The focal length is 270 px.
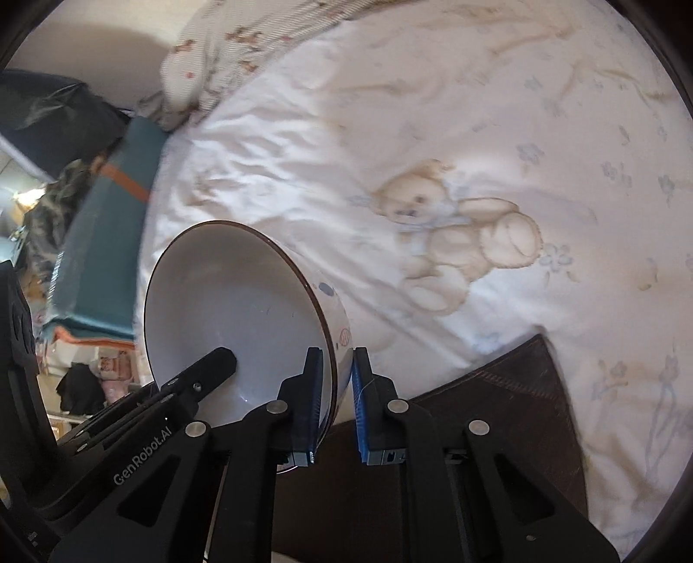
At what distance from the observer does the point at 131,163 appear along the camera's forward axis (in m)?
0.570

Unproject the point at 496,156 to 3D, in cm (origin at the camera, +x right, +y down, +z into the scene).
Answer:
(12.3, -10.1, 15.8)

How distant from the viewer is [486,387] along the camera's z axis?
143mm

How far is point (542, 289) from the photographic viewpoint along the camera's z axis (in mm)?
132

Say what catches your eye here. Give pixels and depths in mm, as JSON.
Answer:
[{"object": "wrinkled white sheet", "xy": [476, 151], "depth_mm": 169}, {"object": "teddy bear", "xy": [454, 233], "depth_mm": 172}, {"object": "bowl", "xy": [238, 303], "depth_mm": 140}, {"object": "dark brown mat", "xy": [497, 411], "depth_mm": 134}]

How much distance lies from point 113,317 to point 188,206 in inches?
10.48

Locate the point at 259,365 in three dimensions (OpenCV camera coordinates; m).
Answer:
(-0.043, 0.044, 0.143)

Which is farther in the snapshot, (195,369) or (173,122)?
(173,122)

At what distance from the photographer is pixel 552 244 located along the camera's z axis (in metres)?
0.128

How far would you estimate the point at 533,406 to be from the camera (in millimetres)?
122

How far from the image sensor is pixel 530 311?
0.448 feet

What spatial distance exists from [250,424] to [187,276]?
0.315ft

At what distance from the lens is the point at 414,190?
19.7cm

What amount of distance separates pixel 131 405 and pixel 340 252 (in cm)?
19.8

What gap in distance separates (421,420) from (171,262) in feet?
0.432

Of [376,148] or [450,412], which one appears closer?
[450,412]

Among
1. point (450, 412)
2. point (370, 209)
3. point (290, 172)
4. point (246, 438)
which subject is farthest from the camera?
point (290, 172)

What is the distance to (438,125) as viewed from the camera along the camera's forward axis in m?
0.192
